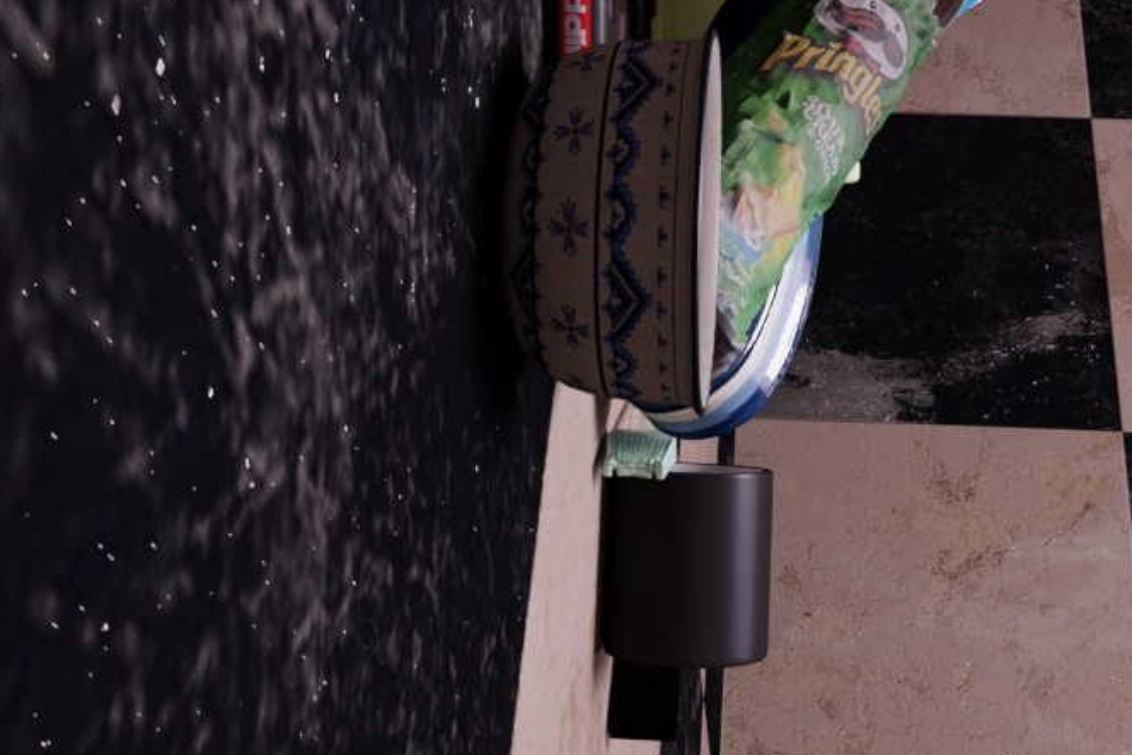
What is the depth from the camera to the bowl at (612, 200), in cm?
47.0
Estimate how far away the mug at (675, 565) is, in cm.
76.1
